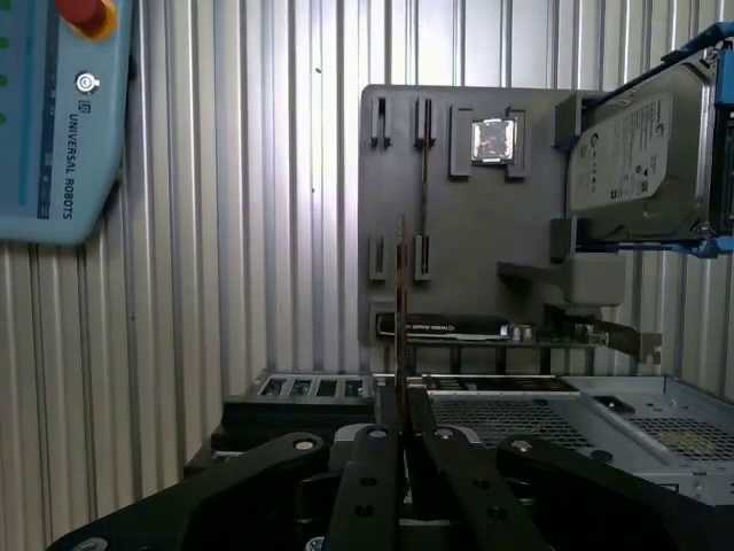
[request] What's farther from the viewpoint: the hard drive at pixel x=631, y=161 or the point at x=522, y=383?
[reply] The point at x=522, y=383.
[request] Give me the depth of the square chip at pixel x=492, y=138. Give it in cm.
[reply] 36.2 cm.
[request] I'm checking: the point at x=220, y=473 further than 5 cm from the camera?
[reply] Yes.
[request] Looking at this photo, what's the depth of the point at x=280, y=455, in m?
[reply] 0.108 m.
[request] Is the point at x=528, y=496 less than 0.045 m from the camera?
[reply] No.
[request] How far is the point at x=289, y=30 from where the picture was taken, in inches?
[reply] 14.5 in.
